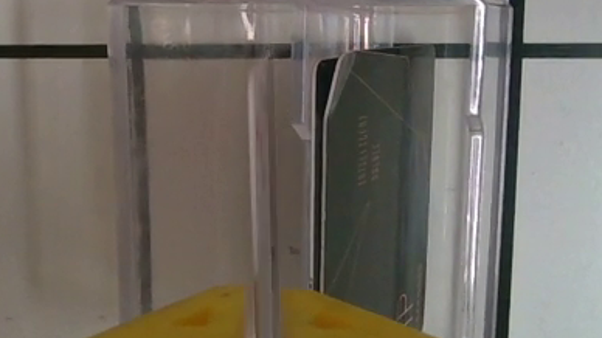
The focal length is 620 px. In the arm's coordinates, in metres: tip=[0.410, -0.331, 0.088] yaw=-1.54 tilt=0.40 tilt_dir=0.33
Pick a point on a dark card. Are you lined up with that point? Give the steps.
Dark card: pixel (377, 168)
Going straight down, the gripper lands at: (294, 197)
Offset right in the image ≈ 0.019 m
Offset up in the image ≈ 0.015 m
Image right, in the arm's axes = (cos(yaw), sin(yaw)) = (cos(-1.54), sin(-1.54)) = (0.031, -1.000)
Image up, in the arm's axes = (-sin(yaw), cos(yaw)) = (1.000, 0.031)
Move = offset right * image right + offset up * image up = 0.019 * (0.031, -1.000) + 0.015 * (1.000, 0.031) = (0.016, -0.019) m
Goal = tip + move = (0.410, -0.331) + (0.016, -0.019) = (0.426, -0.350) m
Distance to move = sqrt(0.016^2 + (-0.019)^2) = 0.025 m
Lined up (within 0.02 m)? 0.025 >= 0.02, so no
